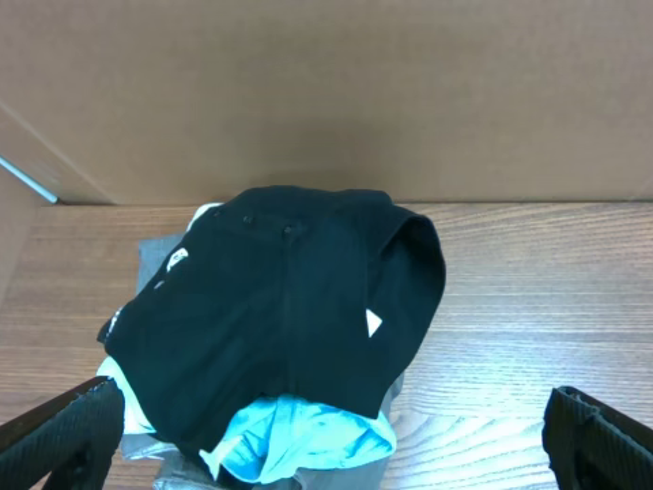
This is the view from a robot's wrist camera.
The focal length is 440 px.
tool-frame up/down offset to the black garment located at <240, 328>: 0.11 m down
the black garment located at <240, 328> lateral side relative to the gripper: left
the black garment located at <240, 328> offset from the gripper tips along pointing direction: 0.17 m
